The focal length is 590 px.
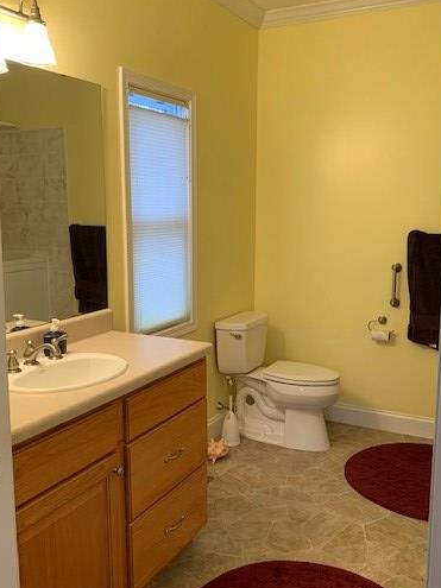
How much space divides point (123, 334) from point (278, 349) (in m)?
1.74

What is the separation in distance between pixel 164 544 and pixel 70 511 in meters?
0.61

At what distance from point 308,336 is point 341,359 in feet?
0.87

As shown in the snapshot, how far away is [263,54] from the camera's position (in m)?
3.83

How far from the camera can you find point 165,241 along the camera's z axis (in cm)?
299

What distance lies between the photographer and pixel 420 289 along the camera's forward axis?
3.47 meters

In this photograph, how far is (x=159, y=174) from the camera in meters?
2.90

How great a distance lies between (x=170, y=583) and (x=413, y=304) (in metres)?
2.13

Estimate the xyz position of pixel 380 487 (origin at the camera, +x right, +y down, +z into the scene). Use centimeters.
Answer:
(82, 99, 302)

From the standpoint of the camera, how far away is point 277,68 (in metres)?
3.80

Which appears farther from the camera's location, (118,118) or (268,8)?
(268,8)

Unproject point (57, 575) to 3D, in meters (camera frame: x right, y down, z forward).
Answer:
(-0.46, 0.79, 1.63)

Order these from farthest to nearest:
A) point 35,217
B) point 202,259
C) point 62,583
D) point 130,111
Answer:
point 202,259 > point 130,111 > point 35,217 > point 62,583

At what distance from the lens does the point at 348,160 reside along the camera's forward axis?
368 centimetres

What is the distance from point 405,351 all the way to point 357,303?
417mm

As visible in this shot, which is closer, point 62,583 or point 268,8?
point 62,583

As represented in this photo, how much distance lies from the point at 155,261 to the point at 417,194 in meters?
1.67

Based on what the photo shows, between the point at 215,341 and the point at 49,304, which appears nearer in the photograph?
the point at 49,304

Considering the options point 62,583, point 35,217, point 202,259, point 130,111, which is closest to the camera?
point 62,583

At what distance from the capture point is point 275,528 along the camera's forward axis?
2632 millimetres

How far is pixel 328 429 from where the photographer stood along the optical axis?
3812 millimetres

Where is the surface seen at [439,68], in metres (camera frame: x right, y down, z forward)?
(1.23, -1.27, 3.35)

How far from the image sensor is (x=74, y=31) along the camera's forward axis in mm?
2291
